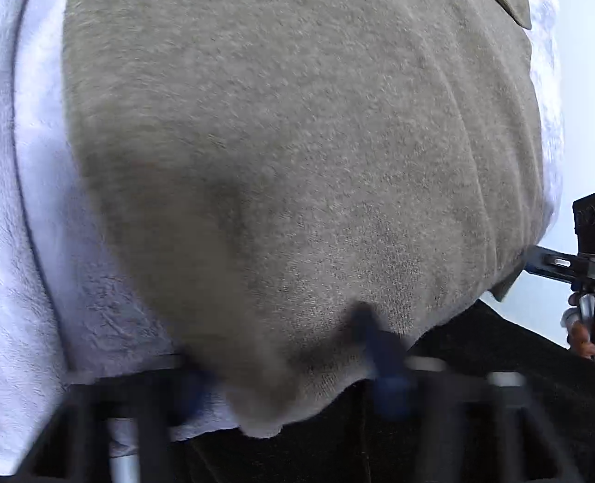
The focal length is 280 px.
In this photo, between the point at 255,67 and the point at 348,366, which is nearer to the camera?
the point at 255,67

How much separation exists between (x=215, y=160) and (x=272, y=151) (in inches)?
0.76

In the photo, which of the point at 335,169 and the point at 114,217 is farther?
the point at 335,169

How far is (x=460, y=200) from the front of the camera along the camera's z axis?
14.0 centimetres

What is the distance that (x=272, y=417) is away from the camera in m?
0.106

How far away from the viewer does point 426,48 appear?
0.108m

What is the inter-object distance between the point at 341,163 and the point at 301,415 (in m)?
0.111

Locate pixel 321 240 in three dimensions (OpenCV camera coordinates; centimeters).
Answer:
(0.9, 0.0, 10.0)

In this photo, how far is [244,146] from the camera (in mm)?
85

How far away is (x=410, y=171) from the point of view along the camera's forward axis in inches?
4.66

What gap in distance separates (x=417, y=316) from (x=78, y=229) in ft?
0.503

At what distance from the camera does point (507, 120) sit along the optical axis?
0.536ft

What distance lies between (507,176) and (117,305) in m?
0.243

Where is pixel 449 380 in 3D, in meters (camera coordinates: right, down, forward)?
(0.043, 0.040, 0.065)

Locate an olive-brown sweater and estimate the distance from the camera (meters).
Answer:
(292, 128), 0.091 meters

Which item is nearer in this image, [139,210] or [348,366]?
[139,210]

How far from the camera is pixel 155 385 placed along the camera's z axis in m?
0.064

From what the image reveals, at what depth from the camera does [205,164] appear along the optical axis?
0.080 m
